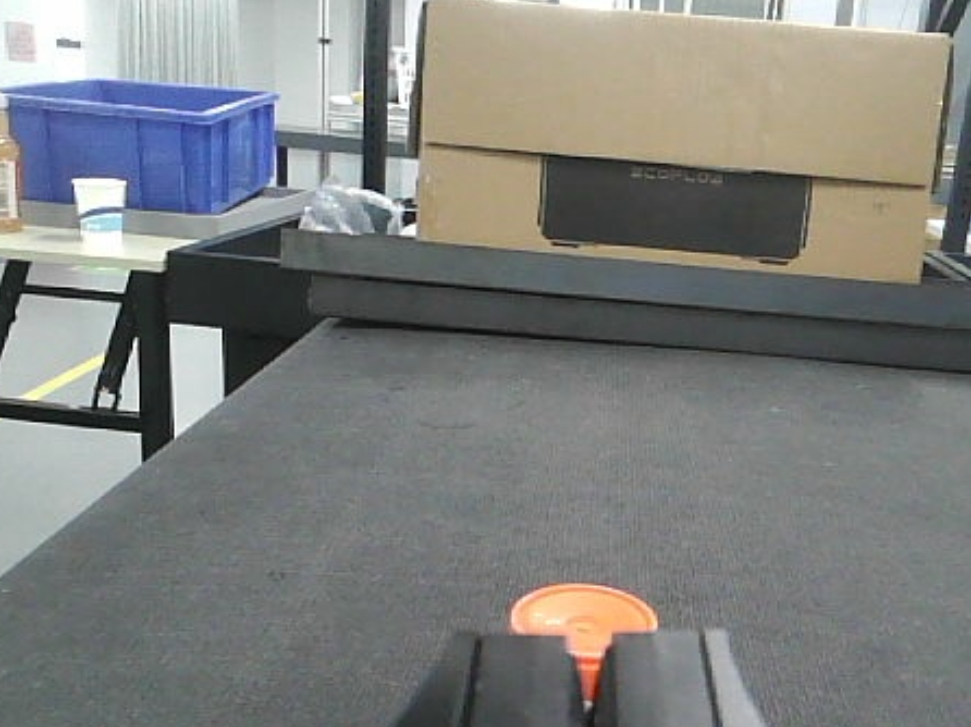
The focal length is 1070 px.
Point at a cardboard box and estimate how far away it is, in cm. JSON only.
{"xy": [704, 140], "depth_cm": 92.5}
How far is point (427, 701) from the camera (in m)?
0.096
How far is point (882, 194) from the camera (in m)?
0.937
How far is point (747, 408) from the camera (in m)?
0.806
